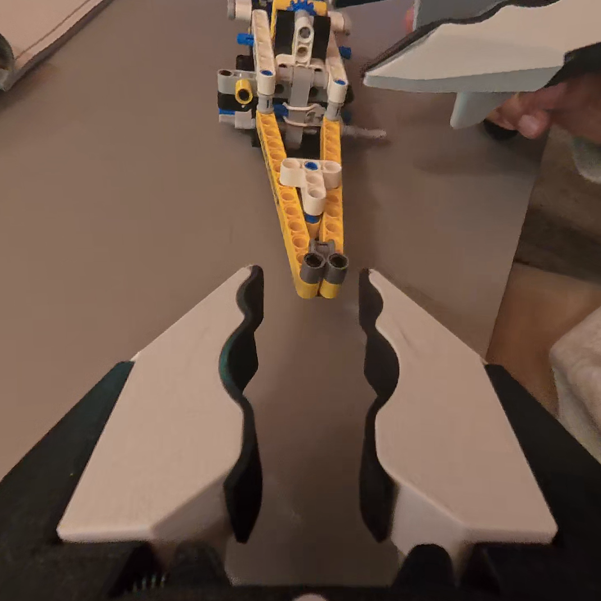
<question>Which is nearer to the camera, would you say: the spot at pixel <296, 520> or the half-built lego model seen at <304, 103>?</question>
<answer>spot at pixel <296, 520></answer>
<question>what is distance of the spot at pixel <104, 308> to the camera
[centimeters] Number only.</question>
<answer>18.1</answer>
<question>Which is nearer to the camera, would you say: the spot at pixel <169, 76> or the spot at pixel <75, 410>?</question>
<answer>spot at pixel <75, 410></answer>
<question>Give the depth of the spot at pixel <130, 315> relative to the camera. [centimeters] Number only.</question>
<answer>18.1</answer>
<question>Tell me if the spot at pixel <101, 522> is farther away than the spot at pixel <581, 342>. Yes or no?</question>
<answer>No</answer>
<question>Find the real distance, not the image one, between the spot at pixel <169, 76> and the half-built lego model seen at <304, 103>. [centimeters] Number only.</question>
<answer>9.4</answer>
